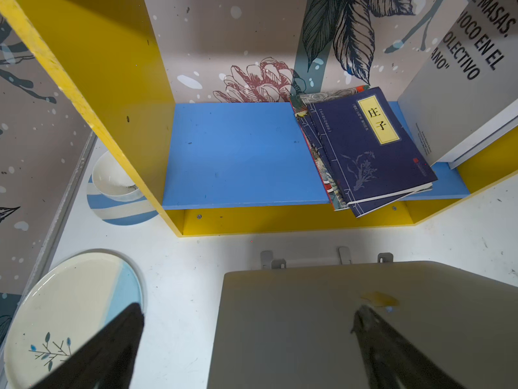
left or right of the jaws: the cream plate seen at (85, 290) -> left
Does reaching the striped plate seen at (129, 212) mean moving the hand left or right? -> left
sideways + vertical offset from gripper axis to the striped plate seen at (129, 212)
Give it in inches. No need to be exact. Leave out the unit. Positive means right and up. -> [-10, -6]
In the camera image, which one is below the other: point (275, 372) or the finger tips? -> point (275, 372)
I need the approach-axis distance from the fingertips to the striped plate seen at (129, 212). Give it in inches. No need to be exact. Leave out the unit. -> 13
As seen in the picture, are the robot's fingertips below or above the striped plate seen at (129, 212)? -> below
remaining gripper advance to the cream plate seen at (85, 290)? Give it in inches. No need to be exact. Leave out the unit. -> 8
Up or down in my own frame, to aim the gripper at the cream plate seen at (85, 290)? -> down
